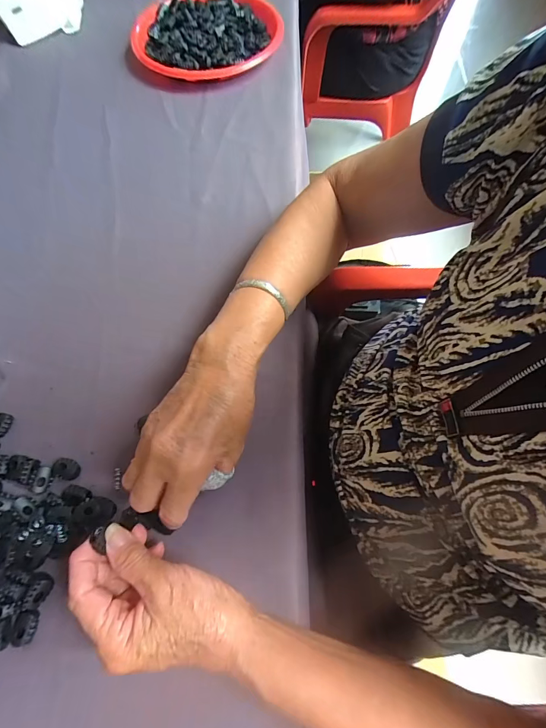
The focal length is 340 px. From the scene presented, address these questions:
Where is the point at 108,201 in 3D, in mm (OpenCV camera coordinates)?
(-210, -208, 440)

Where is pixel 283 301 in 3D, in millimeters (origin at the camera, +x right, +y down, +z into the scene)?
(9, -54, 295)

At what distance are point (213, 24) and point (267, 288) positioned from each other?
20.90 inches

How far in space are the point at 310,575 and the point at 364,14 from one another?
35.13 inches

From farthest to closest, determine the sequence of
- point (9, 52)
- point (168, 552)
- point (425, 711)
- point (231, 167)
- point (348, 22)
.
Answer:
point (348, 22) → point (9, 52) → point (231, 167) → point (168, 552) → point (425, 711)

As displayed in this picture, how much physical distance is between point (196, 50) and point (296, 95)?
0.558 feet

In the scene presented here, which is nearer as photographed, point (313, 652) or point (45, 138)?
point (313, 652)

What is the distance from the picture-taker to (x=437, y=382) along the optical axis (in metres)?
0.26

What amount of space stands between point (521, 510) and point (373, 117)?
0.98m

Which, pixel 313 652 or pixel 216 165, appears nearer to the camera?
pixel 313 652

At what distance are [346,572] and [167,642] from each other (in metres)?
0.21

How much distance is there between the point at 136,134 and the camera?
456 mm

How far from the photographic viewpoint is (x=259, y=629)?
0.23 metres

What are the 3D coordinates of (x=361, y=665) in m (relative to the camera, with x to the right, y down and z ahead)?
(0.061, 0.207, 0.239)

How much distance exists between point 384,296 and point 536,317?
0.23 metres

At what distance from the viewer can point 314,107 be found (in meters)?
0.82

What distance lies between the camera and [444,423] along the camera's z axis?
245 mm

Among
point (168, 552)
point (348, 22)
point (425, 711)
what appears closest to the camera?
point (425, 711)

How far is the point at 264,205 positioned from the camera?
0.45m

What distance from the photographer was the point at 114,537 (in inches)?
9.73

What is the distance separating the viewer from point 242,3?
53.5 centimetres

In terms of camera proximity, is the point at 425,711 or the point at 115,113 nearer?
the point at 425,711

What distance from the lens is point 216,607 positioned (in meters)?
0.23
